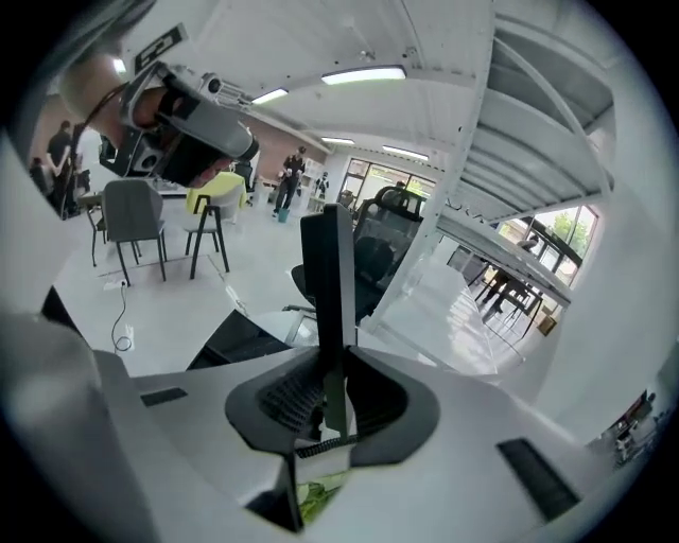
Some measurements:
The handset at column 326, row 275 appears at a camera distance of 0.09 meters.
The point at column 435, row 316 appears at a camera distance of 0.69 meters.
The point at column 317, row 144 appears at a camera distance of 4.32 meters.
